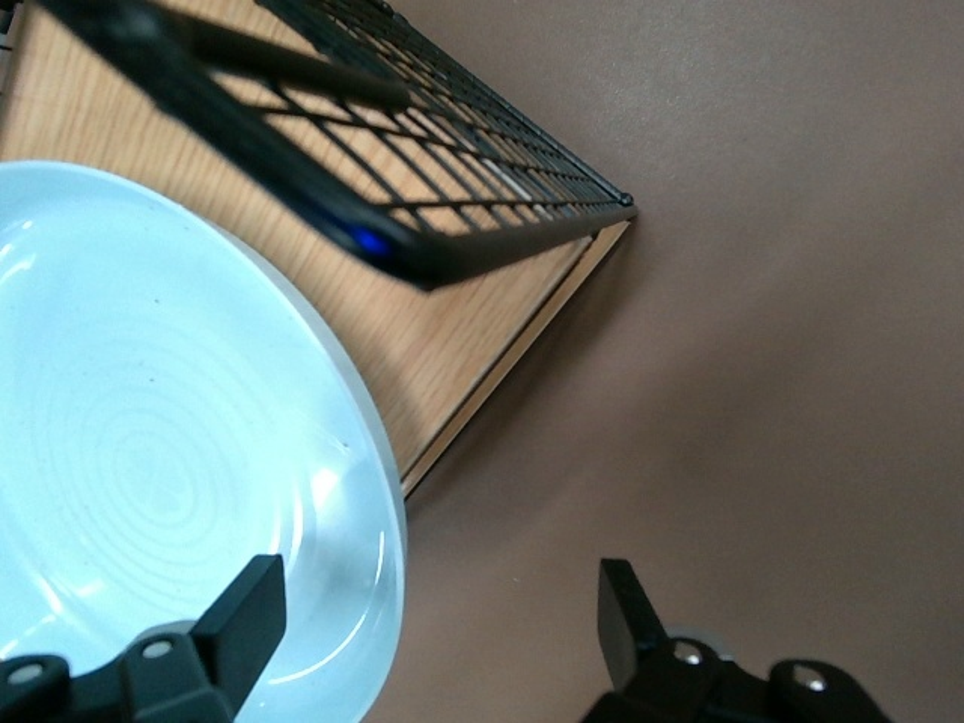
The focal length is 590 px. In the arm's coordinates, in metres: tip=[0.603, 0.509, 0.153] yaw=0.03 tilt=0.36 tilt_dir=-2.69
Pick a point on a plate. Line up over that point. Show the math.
Plate: at (192, 430)
Spot straight below the gripper: (562, 398)
Gap right in the picture: about -0.076 m
Gap up in the picture: about 0.039 m (as if seen from straight overhead; perspective puts the point's pixel below the landing spot)
Picture right, in the arm's axes = (cos(yaw), sin(yaw)) = (cos(0.03), sin(0.03)) = (1.000, 0.030)
Picture up, in the arm's axes = (-sin(yaw), cos(yaw)) = (-0.030, 1.000)
Move = gap right * picture right + gap up * picture up = -0.076 * (1.000, 0.030) + 0.039 * (-0.030, 1.000) = (-0.077, 0.037) m
New position = tip + move = (0.603, 0.509) + (-0.077, 0.037) = (0.526, 0.546) m
Length of the move = sqrt((-0.077)^2 + 0.037^2) = 0.085 m
Lined up before the move (within 0.02 m)? 0.085 >= 0.02, so no
